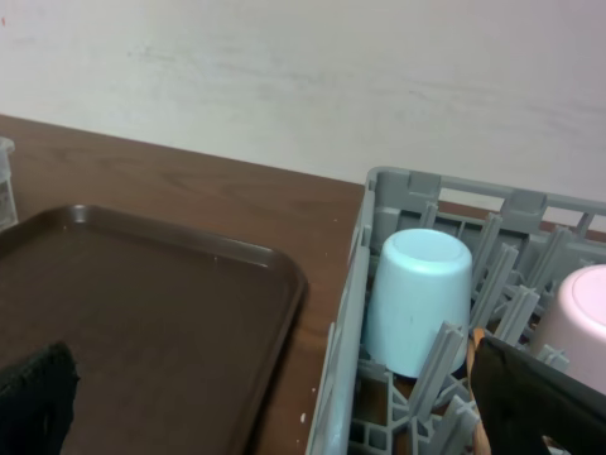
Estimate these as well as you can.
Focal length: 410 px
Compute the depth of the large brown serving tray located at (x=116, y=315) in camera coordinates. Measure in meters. 0.33 meters
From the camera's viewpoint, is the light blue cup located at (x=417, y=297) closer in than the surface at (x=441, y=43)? Yes
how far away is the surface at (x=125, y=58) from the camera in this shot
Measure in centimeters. 61 centimeters
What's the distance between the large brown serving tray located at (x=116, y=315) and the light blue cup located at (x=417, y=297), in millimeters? 235 millimeters
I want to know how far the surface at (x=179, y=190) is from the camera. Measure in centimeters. 54 centimeters
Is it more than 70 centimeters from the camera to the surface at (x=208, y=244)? No
